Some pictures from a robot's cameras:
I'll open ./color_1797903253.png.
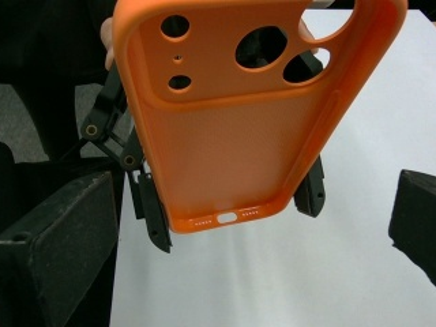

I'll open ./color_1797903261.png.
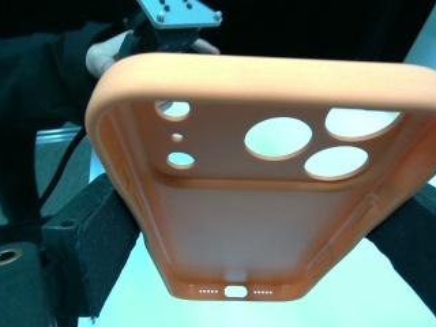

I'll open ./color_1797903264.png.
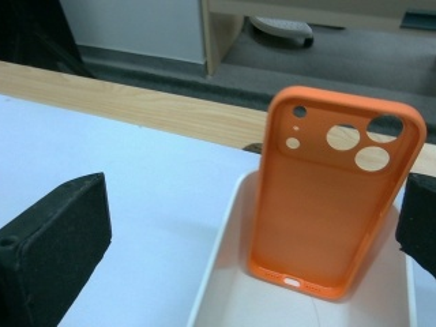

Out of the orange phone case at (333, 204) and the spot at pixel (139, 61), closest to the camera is the orange phone case at (333, 204).
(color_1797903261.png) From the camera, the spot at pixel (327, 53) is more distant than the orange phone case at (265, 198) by 121.9 cm.
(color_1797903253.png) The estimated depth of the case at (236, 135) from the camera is 11.6 cm.
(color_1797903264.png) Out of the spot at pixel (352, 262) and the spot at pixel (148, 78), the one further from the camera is the spot at pixel (148, 78).
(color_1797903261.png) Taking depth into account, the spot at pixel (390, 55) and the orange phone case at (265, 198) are 161.8 cm apart.
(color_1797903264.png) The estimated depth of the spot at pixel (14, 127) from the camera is 37.2 cm.
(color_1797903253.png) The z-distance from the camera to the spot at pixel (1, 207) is 28.2 cm.
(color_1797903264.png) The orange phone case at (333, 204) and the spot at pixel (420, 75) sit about 161.2 cm from each other.
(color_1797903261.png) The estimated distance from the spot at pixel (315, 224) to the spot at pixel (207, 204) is 3.6 cm.
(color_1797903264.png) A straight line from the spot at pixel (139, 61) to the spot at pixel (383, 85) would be 124.7 cm long.
